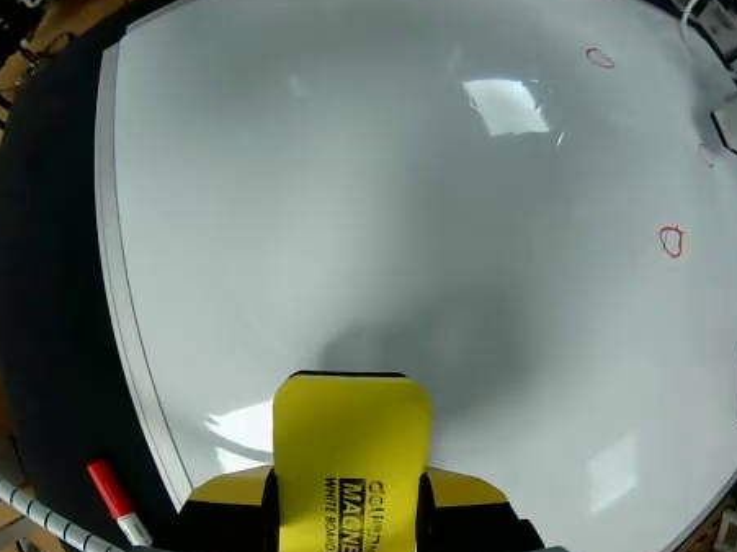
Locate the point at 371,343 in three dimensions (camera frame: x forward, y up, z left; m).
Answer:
(0.154, -0.031, -0.002)

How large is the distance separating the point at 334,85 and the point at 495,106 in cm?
9.4

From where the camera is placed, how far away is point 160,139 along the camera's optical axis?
0.548 ft

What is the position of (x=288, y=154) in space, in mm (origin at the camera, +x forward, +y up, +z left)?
(167, 64, 40)

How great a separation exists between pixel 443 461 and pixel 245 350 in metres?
0.11

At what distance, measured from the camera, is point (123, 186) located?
0.529 feet

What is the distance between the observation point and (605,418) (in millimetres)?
152

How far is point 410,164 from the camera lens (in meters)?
0.17

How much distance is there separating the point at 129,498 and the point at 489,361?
221 millimetres

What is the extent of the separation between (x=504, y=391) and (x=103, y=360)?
0.22 metres

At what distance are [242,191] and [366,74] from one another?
100 mm

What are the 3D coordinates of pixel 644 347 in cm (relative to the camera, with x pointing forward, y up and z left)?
(16.1, -3.6, -17.3)

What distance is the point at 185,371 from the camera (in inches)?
5.78

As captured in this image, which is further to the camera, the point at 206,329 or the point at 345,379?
the point at 206,329

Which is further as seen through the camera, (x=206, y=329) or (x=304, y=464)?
(x=206, y=329)

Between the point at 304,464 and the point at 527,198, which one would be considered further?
the point at 527,198

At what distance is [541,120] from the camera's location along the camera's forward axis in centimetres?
18.0

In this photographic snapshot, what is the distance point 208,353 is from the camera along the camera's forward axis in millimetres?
149

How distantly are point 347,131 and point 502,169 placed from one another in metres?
0.09

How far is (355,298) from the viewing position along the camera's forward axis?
157 millimetres

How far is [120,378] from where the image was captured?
14.6 cm
